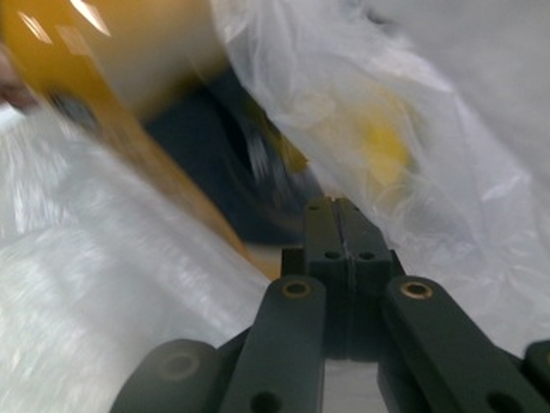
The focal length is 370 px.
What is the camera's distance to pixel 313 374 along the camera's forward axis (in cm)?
5.0

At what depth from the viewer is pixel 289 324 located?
60 millimetres

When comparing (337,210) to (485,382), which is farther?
(337,210)

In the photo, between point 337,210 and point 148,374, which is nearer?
point 148,374

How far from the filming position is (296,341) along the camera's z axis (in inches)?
2.22

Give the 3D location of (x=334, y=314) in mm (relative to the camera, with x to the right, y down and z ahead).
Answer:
(13, 23, 78)

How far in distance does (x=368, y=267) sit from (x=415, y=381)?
0.02 m

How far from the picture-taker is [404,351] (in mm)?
59

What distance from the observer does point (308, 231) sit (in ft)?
0.30

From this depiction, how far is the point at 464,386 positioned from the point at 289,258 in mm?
48

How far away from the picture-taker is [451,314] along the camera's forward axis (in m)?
0.06

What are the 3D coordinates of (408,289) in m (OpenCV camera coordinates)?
(0.025, 0.016, 0.068)

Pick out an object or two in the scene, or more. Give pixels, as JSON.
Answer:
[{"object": "blurred orange bottle", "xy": [109, 52]}]

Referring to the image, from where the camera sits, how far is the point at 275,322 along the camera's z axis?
61 millimetres

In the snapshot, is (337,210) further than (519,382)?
Yes

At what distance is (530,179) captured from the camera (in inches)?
8.52

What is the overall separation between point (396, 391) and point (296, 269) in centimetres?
3.3

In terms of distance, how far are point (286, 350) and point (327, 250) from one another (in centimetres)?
3.2
